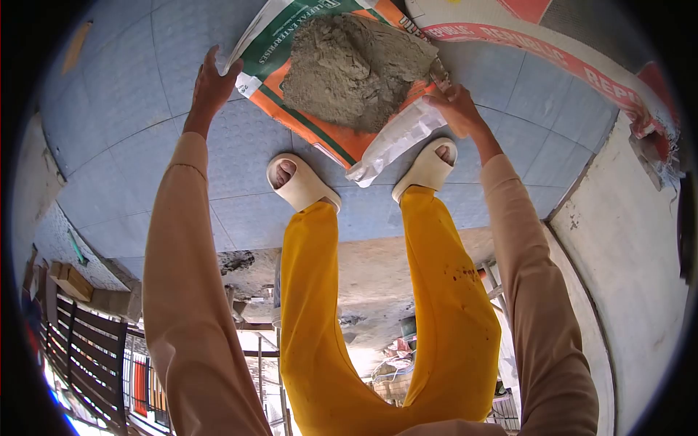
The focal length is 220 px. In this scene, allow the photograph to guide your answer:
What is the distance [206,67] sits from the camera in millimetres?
213

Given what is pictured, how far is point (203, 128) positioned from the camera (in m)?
0.22

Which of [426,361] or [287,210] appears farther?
[287,210]

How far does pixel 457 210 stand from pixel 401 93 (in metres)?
0.58

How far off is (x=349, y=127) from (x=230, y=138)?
284 mm

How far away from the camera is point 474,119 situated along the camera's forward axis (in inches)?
12.45

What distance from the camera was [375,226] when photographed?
83.7cm

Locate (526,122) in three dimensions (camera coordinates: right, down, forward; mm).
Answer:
(577, -352, 511)

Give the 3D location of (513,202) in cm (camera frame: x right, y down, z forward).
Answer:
(23.3, -3.8, 26.2)

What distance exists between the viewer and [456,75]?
390 millimetres

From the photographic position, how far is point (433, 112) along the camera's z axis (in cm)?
43.5

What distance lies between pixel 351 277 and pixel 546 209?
136.4 centimetres

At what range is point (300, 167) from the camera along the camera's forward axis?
52.9 centimetres

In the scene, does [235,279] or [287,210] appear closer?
[287,210]

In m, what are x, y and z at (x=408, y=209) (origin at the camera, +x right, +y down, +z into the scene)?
(0.148, -0.050, 0.587)

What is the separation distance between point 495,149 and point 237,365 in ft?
1.55

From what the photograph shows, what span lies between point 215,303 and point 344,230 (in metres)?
0.67

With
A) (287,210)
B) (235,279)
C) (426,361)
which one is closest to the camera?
(426,361)

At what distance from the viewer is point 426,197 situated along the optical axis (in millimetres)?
567

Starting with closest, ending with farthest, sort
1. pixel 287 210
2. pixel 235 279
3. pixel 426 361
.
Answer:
pixel 426 361 < pixel 287 210 < pixel 235 279

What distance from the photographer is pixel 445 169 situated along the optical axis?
564mm

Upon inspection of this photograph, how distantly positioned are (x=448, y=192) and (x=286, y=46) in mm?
680
